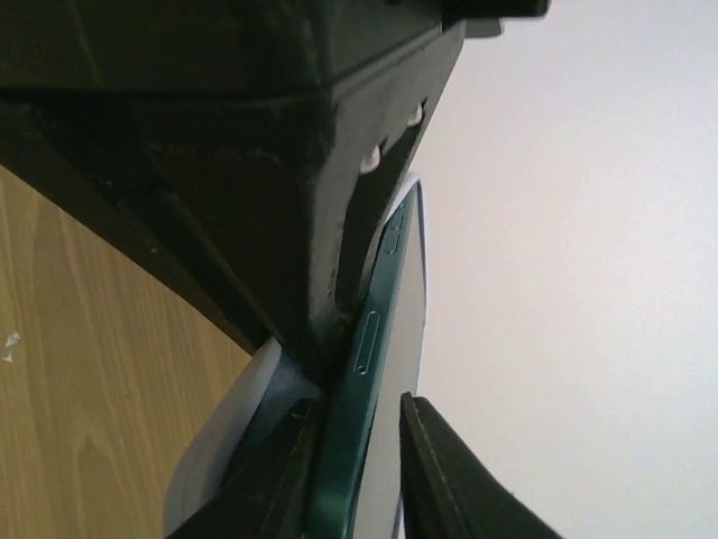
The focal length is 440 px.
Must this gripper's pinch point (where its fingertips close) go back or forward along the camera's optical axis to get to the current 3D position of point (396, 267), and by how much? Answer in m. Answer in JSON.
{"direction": "forward", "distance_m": 0.025}

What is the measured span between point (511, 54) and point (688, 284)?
26.8 cm

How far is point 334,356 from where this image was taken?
99 mm

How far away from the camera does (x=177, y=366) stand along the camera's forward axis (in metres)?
0.38

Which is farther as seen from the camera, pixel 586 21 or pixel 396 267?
pixel 586 21

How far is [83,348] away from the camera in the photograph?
0.30 metres

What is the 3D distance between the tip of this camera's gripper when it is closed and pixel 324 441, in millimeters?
16

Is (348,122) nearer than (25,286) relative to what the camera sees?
Yes

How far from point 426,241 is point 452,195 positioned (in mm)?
54

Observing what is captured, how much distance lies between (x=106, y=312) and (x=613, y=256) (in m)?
0.43

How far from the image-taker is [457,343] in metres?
0.46

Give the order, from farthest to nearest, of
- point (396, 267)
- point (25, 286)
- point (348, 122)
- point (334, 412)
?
point (25, 286) > point (396, 267) > point (334, 412) > point (348, 122)

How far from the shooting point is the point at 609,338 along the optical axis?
1.339 feet

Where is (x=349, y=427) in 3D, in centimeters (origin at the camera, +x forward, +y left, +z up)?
(8.3, 0.2, -2.9)

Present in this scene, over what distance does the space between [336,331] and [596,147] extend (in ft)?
1.32

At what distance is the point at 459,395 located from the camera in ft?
1.51

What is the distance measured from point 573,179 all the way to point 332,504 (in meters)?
0.42

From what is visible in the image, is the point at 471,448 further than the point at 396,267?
Yes

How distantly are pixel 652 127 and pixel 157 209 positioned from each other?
17.68 inches

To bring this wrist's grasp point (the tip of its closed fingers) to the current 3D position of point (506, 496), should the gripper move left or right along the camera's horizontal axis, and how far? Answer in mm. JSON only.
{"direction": "right", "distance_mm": 18}

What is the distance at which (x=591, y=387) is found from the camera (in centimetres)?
41.6

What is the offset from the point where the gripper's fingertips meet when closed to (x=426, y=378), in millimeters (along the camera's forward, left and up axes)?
(377, -71, -83)

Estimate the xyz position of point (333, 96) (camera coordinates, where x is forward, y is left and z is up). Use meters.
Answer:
(0.038, 0.002, 0.015)

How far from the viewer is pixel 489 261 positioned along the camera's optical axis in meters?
0.44

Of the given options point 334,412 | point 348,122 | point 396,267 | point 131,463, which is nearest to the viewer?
point 348,122

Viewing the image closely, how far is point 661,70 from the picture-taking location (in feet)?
1.25

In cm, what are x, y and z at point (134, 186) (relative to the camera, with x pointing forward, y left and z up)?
(6.2, 3.2, 1.2)
